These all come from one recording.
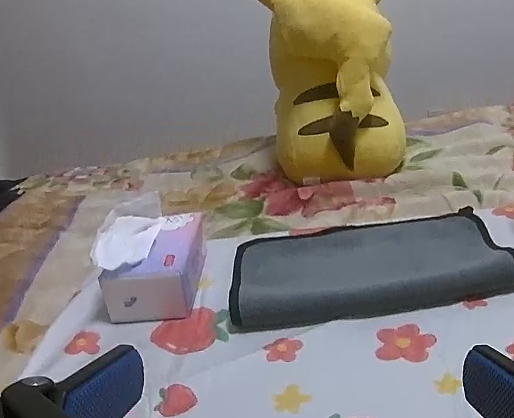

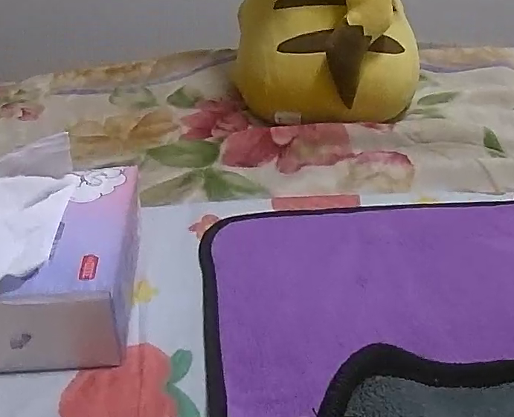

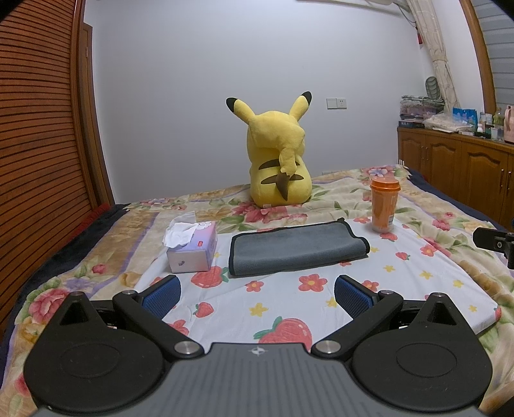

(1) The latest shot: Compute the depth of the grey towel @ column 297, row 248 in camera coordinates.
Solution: 518 mm.
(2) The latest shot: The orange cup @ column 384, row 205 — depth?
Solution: 542 mm.
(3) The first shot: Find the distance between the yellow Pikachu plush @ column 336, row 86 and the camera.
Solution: 794 mm.
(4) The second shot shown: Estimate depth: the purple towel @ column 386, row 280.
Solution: 370 mm.
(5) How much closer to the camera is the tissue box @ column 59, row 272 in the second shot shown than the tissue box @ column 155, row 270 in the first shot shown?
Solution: 194 mm.
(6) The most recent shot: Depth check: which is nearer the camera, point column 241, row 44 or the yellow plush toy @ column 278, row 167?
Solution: The yellow plush toy @ column 278, row 167.
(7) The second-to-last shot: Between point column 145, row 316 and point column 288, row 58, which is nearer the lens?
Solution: Point column 145, row 316.
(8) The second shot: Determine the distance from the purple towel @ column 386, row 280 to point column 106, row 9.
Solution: 1421 mm.
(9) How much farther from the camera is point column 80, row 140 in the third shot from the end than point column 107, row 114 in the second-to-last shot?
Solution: 1145 mm.
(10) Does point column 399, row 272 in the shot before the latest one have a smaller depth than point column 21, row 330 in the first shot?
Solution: Yep.
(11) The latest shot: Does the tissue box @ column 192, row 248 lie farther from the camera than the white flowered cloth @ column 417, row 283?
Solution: Yep.
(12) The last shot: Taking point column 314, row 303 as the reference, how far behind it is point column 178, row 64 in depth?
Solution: 1097 mm.
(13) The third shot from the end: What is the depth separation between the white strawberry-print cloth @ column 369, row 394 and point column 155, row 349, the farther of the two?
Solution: 94 mm.
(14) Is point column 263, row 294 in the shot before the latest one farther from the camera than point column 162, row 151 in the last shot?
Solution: Nope.
